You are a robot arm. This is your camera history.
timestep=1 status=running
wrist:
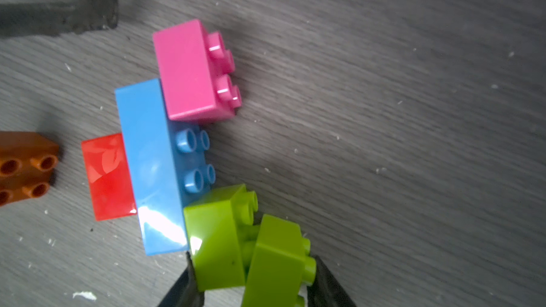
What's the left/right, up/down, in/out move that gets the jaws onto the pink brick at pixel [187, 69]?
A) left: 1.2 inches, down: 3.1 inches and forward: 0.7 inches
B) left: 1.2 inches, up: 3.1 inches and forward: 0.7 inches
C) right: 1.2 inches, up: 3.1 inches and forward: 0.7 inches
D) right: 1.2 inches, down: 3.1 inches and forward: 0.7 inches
B) left: 1.2 inches, up: 3.1 inches and forward: 0.7 inches
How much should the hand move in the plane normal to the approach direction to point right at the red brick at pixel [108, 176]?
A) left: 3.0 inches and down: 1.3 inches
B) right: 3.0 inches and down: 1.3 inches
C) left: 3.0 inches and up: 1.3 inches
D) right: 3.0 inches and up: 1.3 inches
C) left: 3.0 inches and up: 1.3 inches
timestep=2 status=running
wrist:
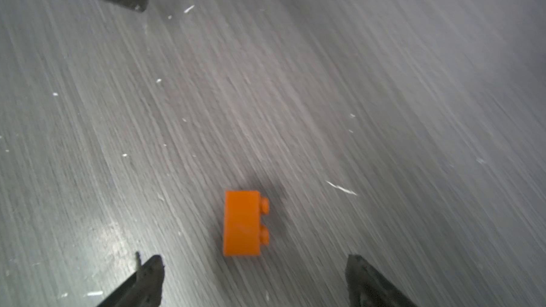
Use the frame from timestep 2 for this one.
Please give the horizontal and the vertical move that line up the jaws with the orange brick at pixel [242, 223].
Left: 0.5 inches and up: 0.3 inches
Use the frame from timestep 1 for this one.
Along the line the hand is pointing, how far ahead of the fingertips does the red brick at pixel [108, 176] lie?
0.8 inches
